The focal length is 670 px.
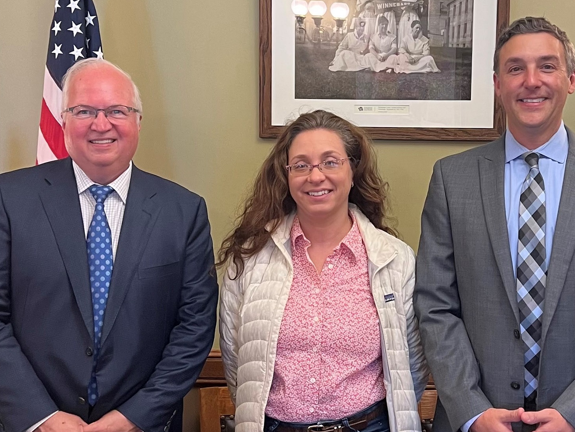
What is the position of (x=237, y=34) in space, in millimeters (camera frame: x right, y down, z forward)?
(-193, -706, 2634)

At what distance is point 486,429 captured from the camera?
1651 mm

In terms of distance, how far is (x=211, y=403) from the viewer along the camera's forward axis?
8.08 feet

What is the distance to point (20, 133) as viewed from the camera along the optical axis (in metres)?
2.74

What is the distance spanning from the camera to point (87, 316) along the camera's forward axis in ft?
5.72

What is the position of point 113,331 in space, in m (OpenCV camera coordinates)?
(-0.45, 0.30, 1.77)

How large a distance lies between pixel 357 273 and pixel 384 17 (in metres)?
1.13

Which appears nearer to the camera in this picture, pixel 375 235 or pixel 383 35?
pixel 375 235

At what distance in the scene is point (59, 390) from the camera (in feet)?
5.80

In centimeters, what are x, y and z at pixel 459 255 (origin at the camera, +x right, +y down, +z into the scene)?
(47, 11, 181)

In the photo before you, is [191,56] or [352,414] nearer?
[352,414]

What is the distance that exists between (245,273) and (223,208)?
0.74 m

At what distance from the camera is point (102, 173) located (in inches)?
73.7

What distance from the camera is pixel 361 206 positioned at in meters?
2.10

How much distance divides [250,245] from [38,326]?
0.62 metres

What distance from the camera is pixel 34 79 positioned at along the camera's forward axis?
108 inches

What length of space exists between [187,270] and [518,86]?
1.03 m

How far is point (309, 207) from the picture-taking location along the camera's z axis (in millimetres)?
1890

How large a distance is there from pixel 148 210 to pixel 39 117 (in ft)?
3.73

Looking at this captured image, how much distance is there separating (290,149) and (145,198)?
45 cm

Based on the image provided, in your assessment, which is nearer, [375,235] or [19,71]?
[375,235]
